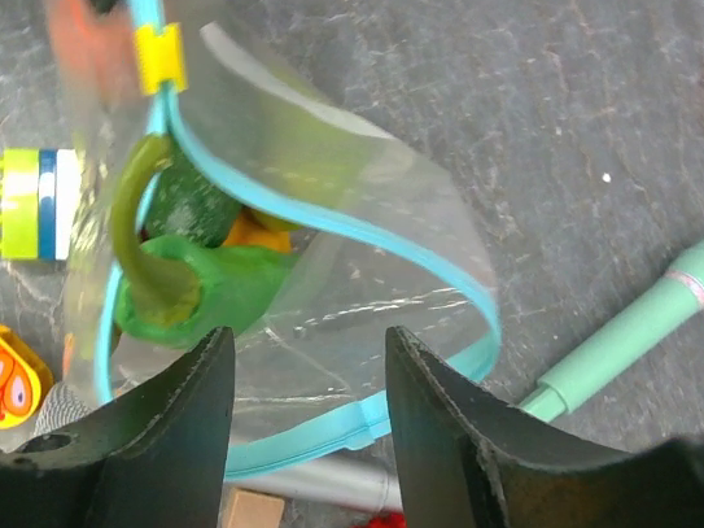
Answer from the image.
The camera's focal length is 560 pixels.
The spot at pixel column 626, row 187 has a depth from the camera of 466 mm.
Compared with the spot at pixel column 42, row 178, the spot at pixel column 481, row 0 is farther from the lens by 133 mm.
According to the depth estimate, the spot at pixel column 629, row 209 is 464 mm from the camera.
